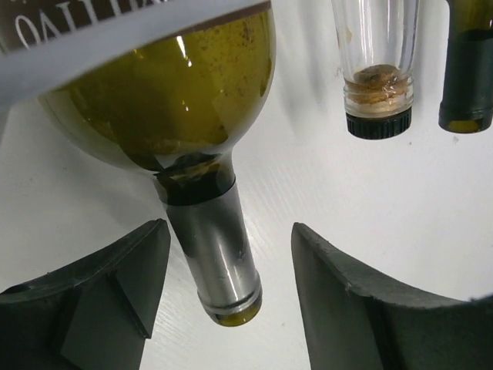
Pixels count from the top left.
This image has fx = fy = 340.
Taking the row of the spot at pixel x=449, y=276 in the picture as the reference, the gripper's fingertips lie above it.
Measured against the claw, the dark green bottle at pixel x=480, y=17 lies right.
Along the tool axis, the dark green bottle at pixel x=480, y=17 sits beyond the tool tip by 4 in.
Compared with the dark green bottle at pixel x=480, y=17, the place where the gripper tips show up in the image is lower.
